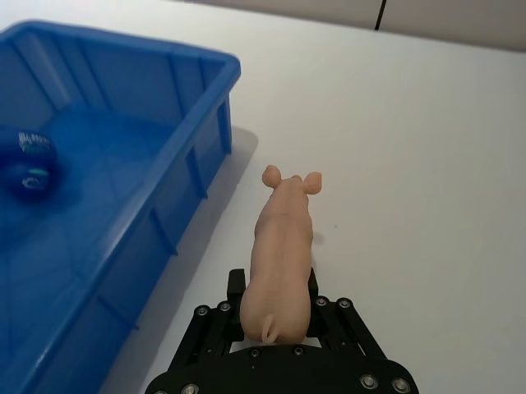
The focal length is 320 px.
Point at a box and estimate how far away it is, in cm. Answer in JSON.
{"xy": [215, 59], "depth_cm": 21.5}
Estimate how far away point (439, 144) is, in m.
0.27
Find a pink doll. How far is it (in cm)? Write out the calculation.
Pixel: (280, 241)
Edges: (251, 251), (311, 261)
Size in pixels = √((311 - 251)² + (261 - 251)²) = 61 px
True size ≈ 2.8 cm
Depth = focal length × true size / size in pixels = 320 × 2.8 / 61 = 14.7 cm
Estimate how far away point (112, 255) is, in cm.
13.1
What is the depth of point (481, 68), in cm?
33.8
